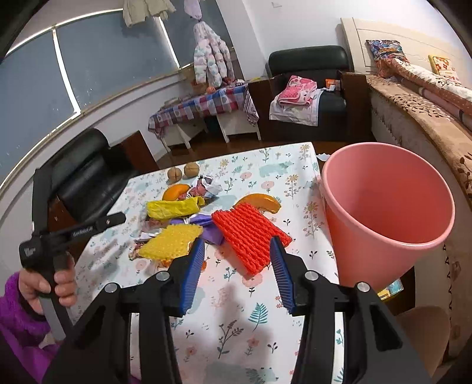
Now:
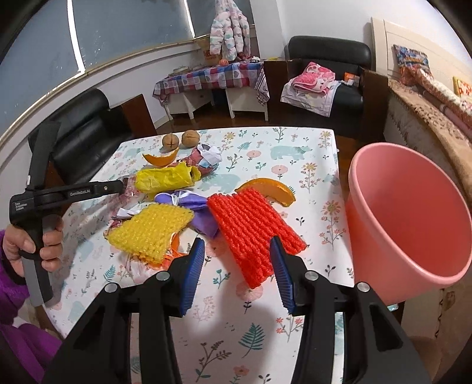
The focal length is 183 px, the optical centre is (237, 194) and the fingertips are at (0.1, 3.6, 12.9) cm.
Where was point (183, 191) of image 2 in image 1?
[192, 214]
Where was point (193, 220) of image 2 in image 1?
[203, 234]
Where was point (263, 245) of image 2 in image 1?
[257, 243]
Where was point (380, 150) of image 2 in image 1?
[351, 151]
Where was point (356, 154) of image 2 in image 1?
[328, 160]
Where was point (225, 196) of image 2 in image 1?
[224, 211]
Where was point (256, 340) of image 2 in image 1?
[261, 316]
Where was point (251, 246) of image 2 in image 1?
[248, 244]
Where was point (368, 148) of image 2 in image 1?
[339, 151]
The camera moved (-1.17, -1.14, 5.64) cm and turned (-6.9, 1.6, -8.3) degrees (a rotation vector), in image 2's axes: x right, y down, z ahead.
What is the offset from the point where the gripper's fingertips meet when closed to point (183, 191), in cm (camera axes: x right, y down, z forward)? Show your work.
In image 1: (192, 214)
Lens distortion: small
Corrected for the turn = (192, 214) rotated by (6.9, -1.6, 8.3) degrees = (186, 185)
Shift in y = 185 − 191 = -6 px, too small to triangulate
Depth by eye ≈ 22.6 cm
Right of the camera = (x − centre x) × depth ÷ focal length = (183 − 237) × 22.6 ÷ 183 = -6.7 cm
Down from the camera = (y − centre y) × depth ÷ focal length = (191 − 194) × 22.6 ÷ 183 = -0.4 cm
From the fingertips = (right, down, depth) − fingertips = (-6.7, -0.4, 22.6) − (0.1, 3.6, 12.9) = (-6.8, -4.0, 9.7) cm
Between the fingers? no
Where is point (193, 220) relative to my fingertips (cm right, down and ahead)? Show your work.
In image 1: (203, 234)
Lens distortion: small
Corrected for the turn = (203, 234) rotated by (6.9, -1.6, 8.3) degrees = (195, 206)
Shift in y = 206 − 220 = -14 px
Pixels from centre = 206 − 194 = 12 px
Depth = (focal length × move down − pixels from centre × move ahead) ÷ shift = (183 × (-1.14) − 12 × 5.64) ÷ (-14) = (-208.62 − 67.68) ÷ (-14) = -276.3 ÷ (-14) = 19.7 cm
Right of the camera = (x − centre x) × depth ÷ focal length = (193 − 237) × 19.7 ÷ 183 = -4.7 cm
Down from the camera = (y − centre y) × depth ÷ focal length = (220 − 194) × 19.7 ÷ 183 = 2.8 cm
From the fingertips = (right, down, depth) − fingertips = (-4.7, 2.8, 19.7) − (0.1, 3.6, 12.9) = (-4.8, -0.8, 6.8) cm
Between the fingers? no
